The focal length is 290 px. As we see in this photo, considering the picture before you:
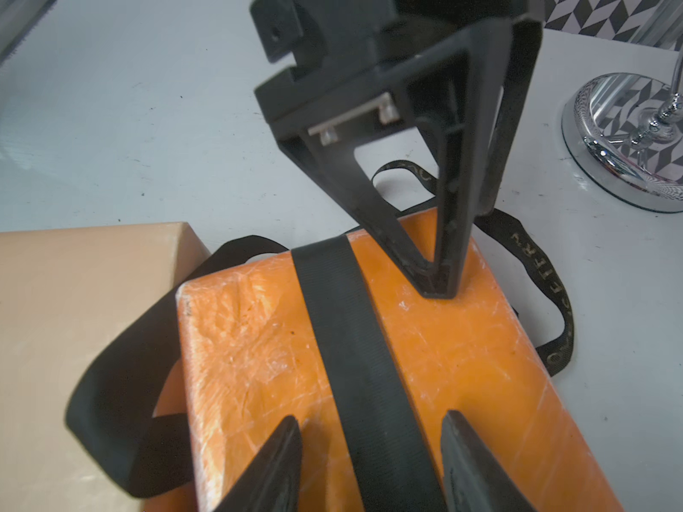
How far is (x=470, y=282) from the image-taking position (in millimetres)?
118

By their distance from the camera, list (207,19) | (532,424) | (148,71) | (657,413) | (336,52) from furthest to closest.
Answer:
(207,19) > (148,71) > (657,413) > (532,424) > (336,52)

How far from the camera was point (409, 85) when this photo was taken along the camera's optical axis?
0.228 feet

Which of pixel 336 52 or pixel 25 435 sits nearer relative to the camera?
pixel 336 52

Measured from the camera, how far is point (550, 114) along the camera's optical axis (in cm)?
31.8

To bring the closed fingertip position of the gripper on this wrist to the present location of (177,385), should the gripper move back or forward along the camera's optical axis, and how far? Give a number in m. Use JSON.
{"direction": "forward", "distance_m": 0.023}

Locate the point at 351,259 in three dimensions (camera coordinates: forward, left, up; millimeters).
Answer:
(119, -4, -2)

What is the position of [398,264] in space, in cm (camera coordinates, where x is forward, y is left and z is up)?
(11.1, -2.2, -0.3)

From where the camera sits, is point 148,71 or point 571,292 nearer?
point 571,292

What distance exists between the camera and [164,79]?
0.940ft

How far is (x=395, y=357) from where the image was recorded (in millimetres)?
104

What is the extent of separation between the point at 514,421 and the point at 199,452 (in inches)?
4.16

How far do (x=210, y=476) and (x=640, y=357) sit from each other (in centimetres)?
29.0

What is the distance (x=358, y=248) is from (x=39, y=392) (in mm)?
138

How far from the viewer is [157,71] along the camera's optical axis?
0.289 metres

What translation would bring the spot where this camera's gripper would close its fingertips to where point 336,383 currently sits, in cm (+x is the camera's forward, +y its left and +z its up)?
(0.5, 0.3, 1.1)

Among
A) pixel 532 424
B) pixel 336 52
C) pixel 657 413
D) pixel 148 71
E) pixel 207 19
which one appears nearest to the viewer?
pixel 336 52

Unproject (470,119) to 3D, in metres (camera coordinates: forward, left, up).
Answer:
(0.070, -0.031, 0.031)

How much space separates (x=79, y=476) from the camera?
103 millimetres

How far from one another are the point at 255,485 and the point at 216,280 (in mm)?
74

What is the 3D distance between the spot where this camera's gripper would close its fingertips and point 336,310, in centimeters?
3.7

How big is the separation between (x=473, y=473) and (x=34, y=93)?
41.1cm

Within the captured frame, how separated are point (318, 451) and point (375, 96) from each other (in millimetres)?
99

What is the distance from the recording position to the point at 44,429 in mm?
108

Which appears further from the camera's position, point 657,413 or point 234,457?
point 657,413

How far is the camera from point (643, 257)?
24.9 cm

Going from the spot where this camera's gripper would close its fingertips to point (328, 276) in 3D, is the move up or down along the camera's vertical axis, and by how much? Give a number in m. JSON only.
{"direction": "up", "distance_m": 0.045}
